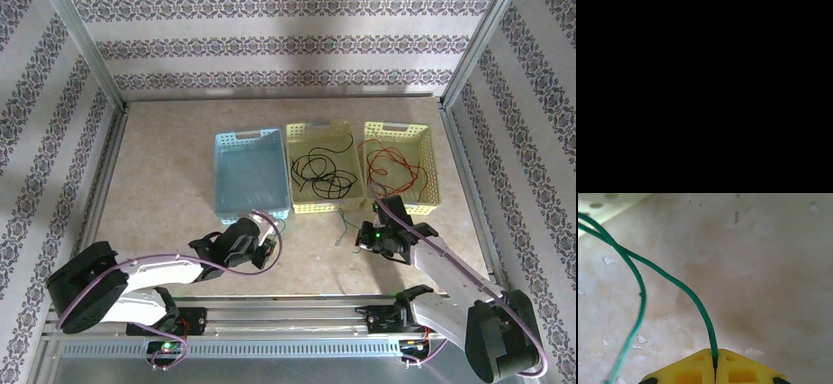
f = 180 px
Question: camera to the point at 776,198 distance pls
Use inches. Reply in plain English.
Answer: I'd say 3.7 inches.

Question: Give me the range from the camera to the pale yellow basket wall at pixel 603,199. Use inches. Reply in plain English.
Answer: That's 4.4 inches.

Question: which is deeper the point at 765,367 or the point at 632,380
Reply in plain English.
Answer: It's the point at 632,380.

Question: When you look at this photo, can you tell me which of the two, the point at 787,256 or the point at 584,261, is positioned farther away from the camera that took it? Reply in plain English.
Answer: The point at 584,261 is deeper.

